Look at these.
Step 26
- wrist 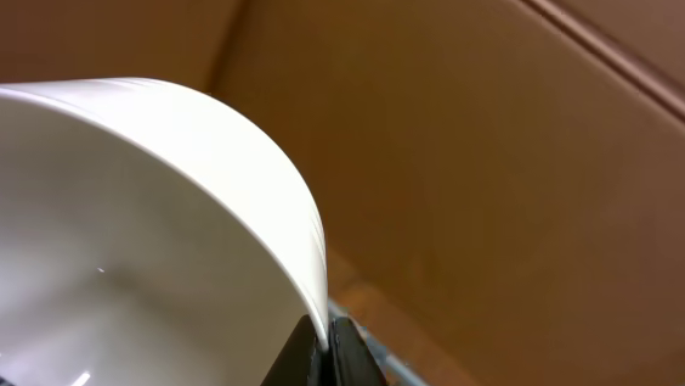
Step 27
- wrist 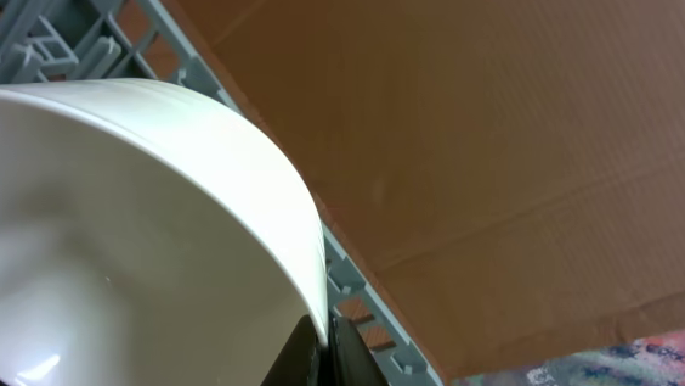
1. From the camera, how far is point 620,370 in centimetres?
~53.1 centimeters
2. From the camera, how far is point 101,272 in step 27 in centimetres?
~14.0 centimeters
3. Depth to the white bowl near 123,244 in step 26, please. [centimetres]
~14.3 centimeters
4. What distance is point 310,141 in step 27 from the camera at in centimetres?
~52.0 centimeters
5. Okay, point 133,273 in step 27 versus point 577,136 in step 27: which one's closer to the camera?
Point 133,273 in step 27
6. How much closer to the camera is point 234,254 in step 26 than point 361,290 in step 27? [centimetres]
19.2 centimeters
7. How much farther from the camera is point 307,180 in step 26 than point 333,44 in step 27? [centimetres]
18.5 centimeters
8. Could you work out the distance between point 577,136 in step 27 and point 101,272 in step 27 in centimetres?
~45.9 centimeters
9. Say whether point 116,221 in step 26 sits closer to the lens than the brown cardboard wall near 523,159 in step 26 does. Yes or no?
Yes
